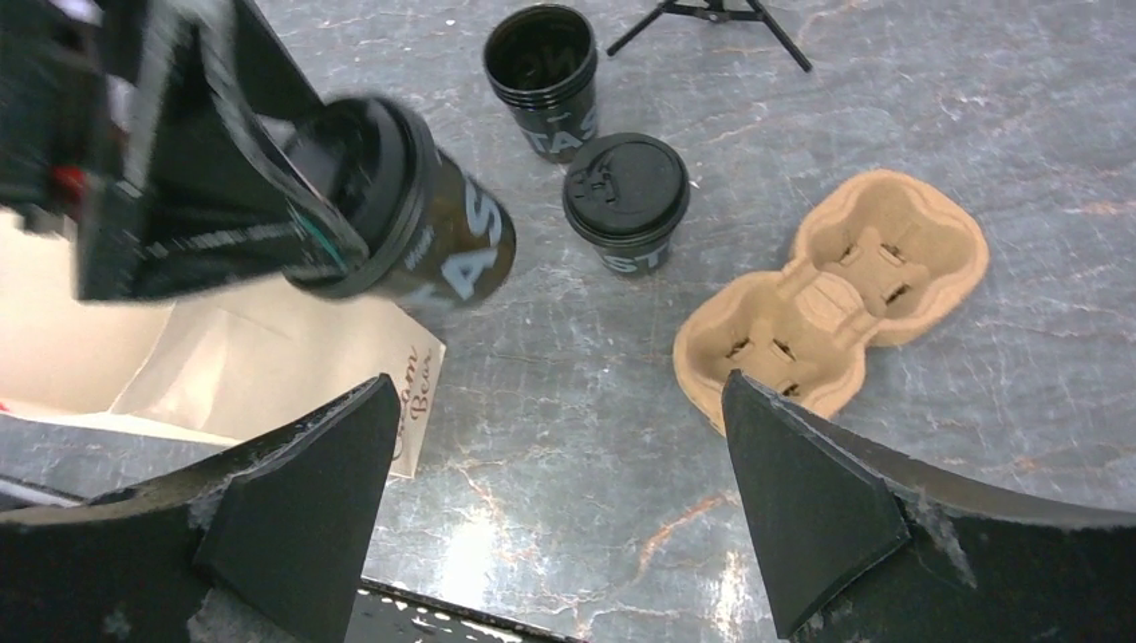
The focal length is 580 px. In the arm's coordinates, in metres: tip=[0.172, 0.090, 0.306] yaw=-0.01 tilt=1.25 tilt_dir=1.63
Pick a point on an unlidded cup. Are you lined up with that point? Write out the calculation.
Unlidded cup: pixel (541, 56)
Going straight down, the gripper lands at: (644, 486)
Gap right in the picture: about -0.065 m
Gap up in the picture: about 0.346 m
Picture right, in the arm's axes = (cos(yaw), sin(yaw)) = (cos(-0.01), sin(-0.01)) = (1.000, -0.010)
Picture up, in the arm's axes = (-sin(yaw), cos(yaw)) = (0.010, 1.000)
Move = gap right * picture right + gap up * picture up = -0.065 * (1.000, -0.010) + 0.346 * (0.010, 1.000) = (-0.062, 0.347) m
New position = tip + move = (0.172, 0.090) + (-0.062, 0.347) = (0.110, 0.437) m
Length of the move = sqrt((-0.062)^2 + 0.347^2) = 0.352 m
Lined up (within 0.02 m)? 0.352 >= 0.02, so no
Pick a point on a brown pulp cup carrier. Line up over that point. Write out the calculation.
Brown pulp cup carrier: pixel (888, 257)
Going straight down, the gripper lands at: (644, 486)
Gap right in the picture: about 0.185 m
Gap up in the picture: about 0.154 m
Picture right, in the arm's axes = (cos(yaw), sin(yaw)) = (cos(-0.01), sin(-0.01)) = (1.000, -0.010)
Picture up, in the arm's axes = (-sin(yaw), cos(yaw)) = (0.010, 1.000)
Move = gap right * picture right + gap up * picture up = 0.185 * (1.000, -0.010) + 0.154 * (0.010, 1.000) = (0.187, 0.152) m
New position = tip + move = (0.172, 0.090) + (0.187, 0.152) = (0.359, 0.242) m
Length of the move = sqrt(0.187^2 + 0.152^2) = 0.241 m
Lined up before the move (within 0.02 m)? 0.241 >= 0.02, so no
